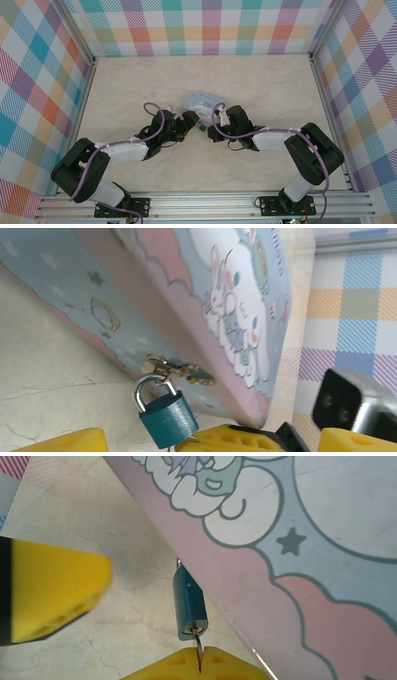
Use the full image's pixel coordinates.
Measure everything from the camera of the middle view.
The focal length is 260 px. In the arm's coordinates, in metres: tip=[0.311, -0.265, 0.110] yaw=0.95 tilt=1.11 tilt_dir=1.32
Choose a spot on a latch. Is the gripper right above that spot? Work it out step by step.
Latch: at (182, 370)
Where the gripper would land: (55, 401)
Offset right in the image ~ 0.026 m
Offset up in the image ~ 0.017 m
Image right, in the arm's axes = (cos(yaw), sin(yaw)) = (cos(0.95), sin(0.95)) = (0.582, 0.813)
Image up, in the arm's axes = (-sin(yaw), cos(yaw)) = (-0.813, 0.582)
Move = offset right * image right + offset up * image up = 0.026 * (0.582, 0.813) + 0.017 * (-0.813, 0.582) = (0.001, 0.031) m
Target = tip + move = (0.311, -0.265) + (0.001, 0.031) = (0.312, -0.234) m
Distance to move = sqrt(0.001**2 + 0.031**2) = 0.031 m
Lined up (within 0.02 m)? 0.031 >= 0.02, so no
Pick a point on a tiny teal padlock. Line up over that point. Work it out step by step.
Tiny teal padlock: at (168, 415)
Where the gripper would land: (55, 401)
Offset right in the image ~ 0.024 m
Offset up in the image ~ -0.006 m
Image right, in the arm's axes = (cos(yaw), sin(yaw)) = (cos(0.95), sin(0.95)) = (0.582, 0.813)
Image up, in the arm's axes = (-sin(yaw), cos(yaw)) = (-0.813, 0.582)
Move = offset right * image right + offset up * image up = 0.024 * (0.582, 0.813) + (-0.006) * (-0.813, 0.582) = (0.019, 0.016) m
Target = tip + move = (0.311, -0.265) + (0.019, 0.016) = (0.330, -0.249) m
Distance to move = sqrt(0.019**2 + 0.016**2) = 0.025 m
Lined up before moving (within 0.02 m)? 0.025 >= 0.02, so no
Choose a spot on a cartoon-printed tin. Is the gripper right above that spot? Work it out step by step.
Cartoon-printed tin: at (201, 281)
Where the gripper would land: (55, 401)
Offset right in the image ~ 0.014 m
Offset up in the image ~ 0.058 m
Image right, in the arm's axes = (cos(yaw), sin(yaw)) = (cos(0.95), sin(0.95)) = (0.582, 0.813)
Image up, in the arm's axes = (-sin(yaw), cos(yaw)) = (-0.813, 0.582)
Move = offset right * image right + offset up * image up = 0.014 * (0.582, 0.813) + 0.058 * (-0.813, 0.582) = (-0.039, 0.045) m
Target = tip + move = (0.311, -0.265) + (-0.039, 0.045) = (0.272, -0.220) m
Distance to move = sqrt((-0.039)**2 + 0.045**2) = 0.060 m
Lined up (within 0.02 m)? 0.060 >= 0.02, so no
